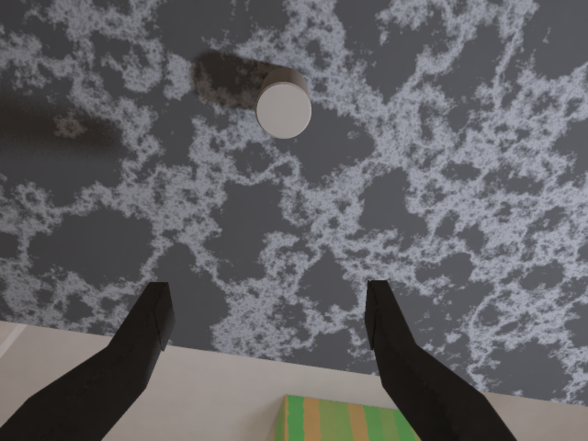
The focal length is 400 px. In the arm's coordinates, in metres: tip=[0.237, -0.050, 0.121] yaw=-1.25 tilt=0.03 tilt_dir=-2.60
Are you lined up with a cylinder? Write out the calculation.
Cylinder: at (283, 104)
Going straight down, the gripper lands at: (279, 156)
Gap right in the image ≈ 0.004 m
Gap up in the image ≈ 0.045 m
Image right, in the arm's axes = (cos(yaw), sin(yaw)) = (cos(-1.25), sin(-1.25)) = (0.315, -0.949)
Image up, in the arm's axes = (-sin(yaw), cos(yaw)) = (0.949, 0.315)
Move = gap right * image right + gap up * image up = 0.004 * (0.315, -0.949) + 0.045 * (0.949, 0.315) = (0.044, 0.010) m
Target = tip + move = (0.237, -0.050) + (0.044, 0.010) = (0.281, -0.040) m
Length of the move = sqrt(0.044^2 + 0.010^2) = 0.045 m
Lined up (within 0.02 m)? 0.045 >= 0.02, so no
